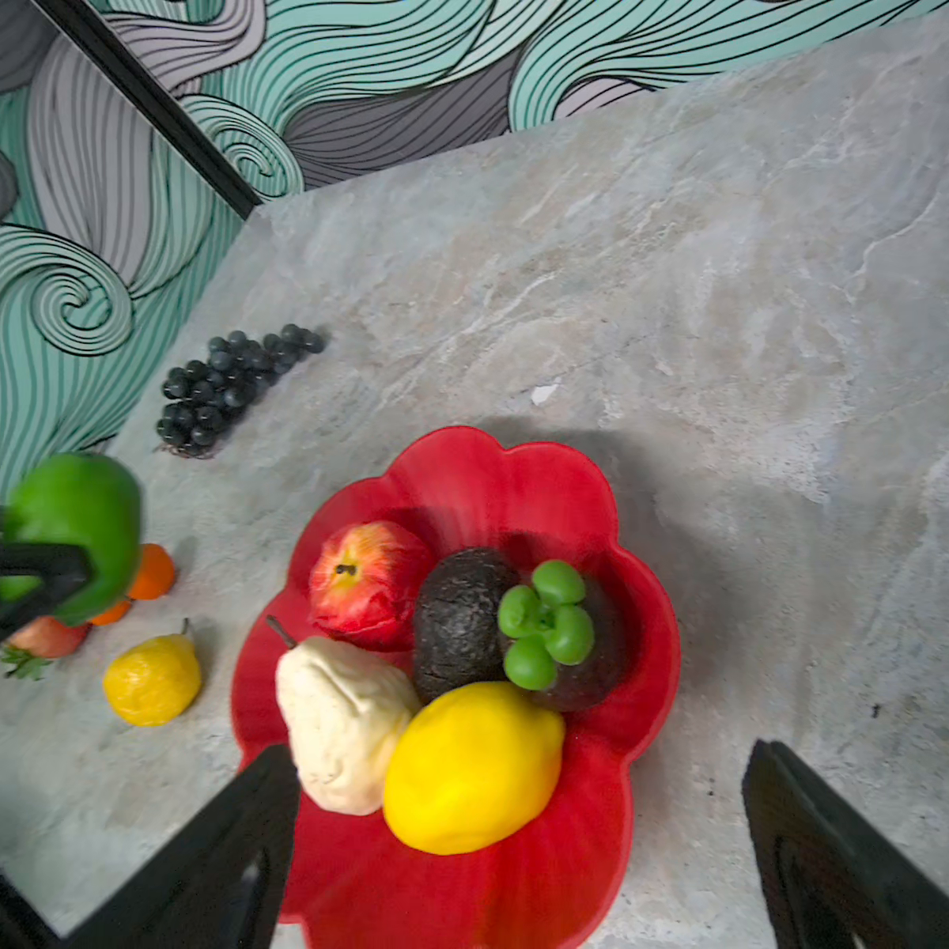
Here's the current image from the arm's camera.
**Question:** Do you agree or disagree: the gripper isn't to the left of the glossy green fruit at column 73, row 502 in the wrist camera image.
[1] agree
[2] disagree
**Answer:** [1] agree

**Question:** Which piece, right or left, would the glossy green fruit at column 73, row 502 land in if the picture were sliced top to bottom at a point between the glossy green fruit at column 73, row 502 and the lemon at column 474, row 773?
[1] left
[2] right
**Answer:** [1] left

